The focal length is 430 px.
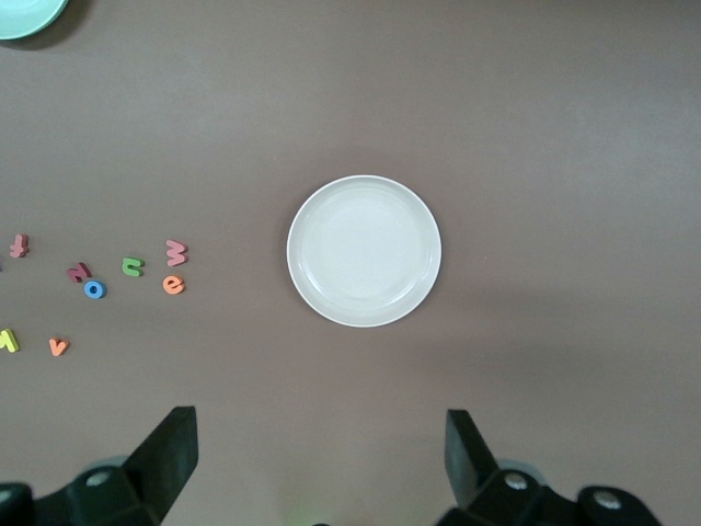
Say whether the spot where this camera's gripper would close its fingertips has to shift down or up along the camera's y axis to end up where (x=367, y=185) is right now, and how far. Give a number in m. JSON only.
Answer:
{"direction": "up", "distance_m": 0.160}

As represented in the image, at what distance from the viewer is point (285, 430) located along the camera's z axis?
62.8cm

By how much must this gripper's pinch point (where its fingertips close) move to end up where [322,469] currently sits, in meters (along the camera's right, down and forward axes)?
(-0.036, 0.251, 0.476)

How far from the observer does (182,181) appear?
1.821 ft

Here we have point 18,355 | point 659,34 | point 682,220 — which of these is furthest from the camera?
point 18,355

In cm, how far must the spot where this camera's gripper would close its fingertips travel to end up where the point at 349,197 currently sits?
41.1

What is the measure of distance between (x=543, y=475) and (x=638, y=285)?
311 millimetres

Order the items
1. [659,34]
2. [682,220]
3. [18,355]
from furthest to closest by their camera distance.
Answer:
[18,355]
[682,220]
[659,34]

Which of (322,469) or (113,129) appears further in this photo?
(322,469)

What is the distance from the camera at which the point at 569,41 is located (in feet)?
1.680

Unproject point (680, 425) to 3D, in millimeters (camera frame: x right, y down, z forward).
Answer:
(477, 234, 611)

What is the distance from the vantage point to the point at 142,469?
11.2 cm

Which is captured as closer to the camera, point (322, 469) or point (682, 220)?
point (682, 220)

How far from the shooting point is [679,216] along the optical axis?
552 millimetres

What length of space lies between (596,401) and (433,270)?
12.47 inches

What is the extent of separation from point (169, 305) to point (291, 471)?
310 millimetres

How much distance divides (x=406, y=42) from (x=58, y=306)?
0.591 metres

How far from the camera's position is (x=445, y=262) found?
57.1 cm

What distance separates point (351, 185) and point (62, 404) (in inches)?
21.18

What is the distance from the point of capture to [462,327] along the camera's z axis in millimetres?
589

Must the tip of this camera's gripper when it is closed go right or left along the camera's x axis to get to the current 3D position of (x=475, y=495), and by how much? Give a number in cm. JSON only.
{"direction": "right", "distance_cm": 4.1}

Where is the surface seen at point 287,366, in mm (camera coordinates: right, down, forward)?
(-94, 146, 607)

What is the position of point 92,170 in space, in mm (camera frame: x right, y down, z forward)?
(-344, -124, 555)

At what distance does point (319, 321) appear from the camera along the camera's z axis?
0.592 metres

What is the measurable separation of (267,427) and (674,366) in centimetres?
59.0

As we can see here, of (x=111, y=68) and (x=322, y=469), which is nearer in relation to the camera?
(x=111, y=68)

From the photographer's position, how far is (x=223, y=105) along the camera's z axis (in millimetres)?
535
